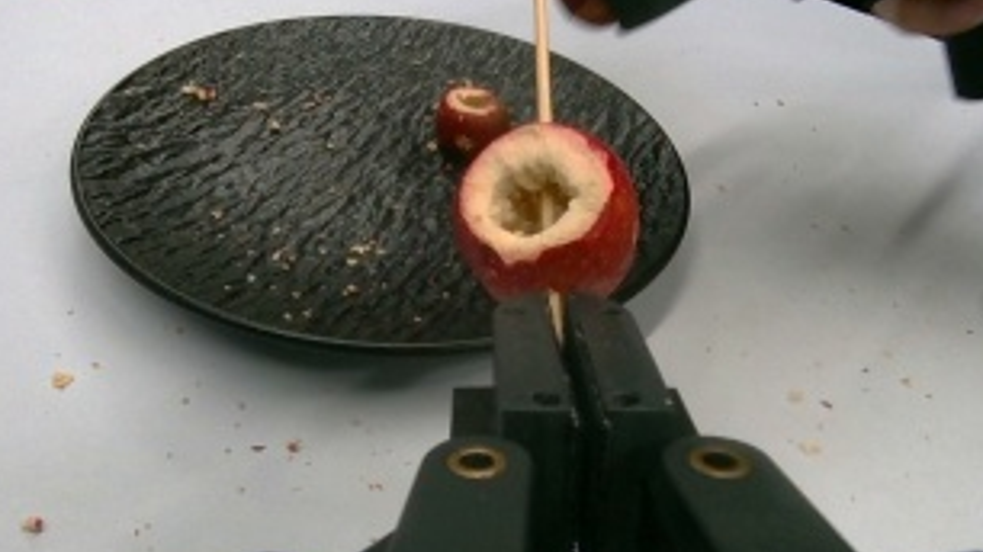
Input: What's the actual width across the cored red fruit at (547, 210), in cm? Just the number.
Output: 2.5
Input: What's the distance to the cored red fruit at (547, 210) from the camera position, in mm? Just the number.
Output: 98
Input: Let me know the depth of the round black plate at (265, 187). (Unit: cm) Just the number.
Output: 23.6
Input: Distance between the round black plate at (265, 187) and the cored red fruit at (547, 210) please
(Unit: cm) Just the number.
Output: 16.3
